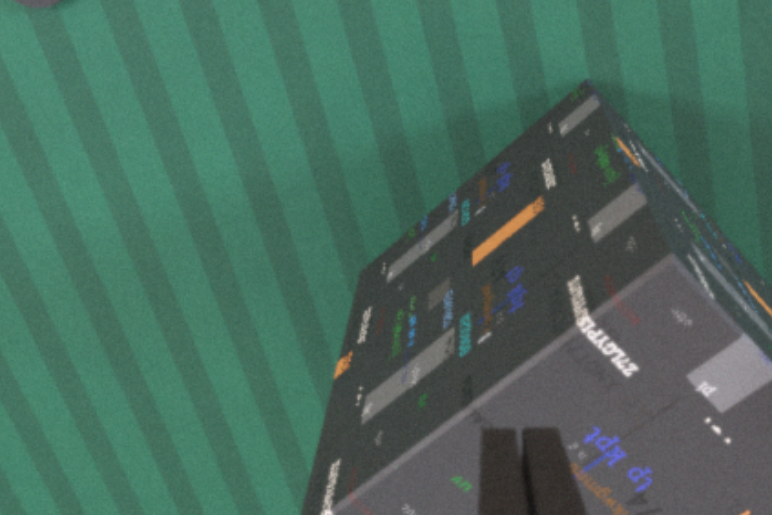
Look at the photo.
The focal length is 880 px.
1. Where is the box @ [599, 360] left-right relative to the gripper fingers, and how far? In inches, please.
0.6in right
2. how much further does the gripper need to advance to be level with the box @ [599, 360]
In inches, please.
1.3in
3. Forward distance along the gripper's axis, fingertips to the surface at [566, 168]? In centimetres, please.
8.7cm
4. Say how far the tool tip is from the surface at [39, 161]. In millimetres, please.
172mm
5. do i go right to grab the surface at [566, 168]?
Yep
